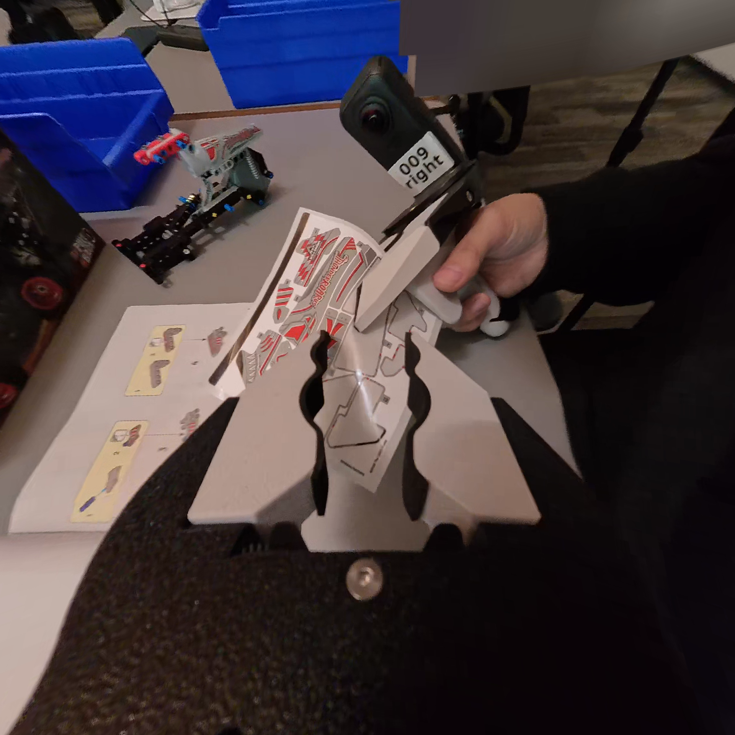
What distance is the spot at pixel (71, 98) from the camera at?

426mm.

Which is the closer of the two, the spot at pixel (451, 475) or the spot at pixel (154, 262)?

The spot at pixel (451, 475).

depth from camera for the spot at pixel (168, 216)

324mm.

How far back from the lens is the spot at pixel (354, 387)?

141mm.

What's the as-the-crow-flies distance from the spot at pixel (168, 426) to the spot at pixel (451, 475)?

234mm.

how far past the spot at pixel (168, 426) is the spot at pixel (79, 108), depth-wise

204mm.

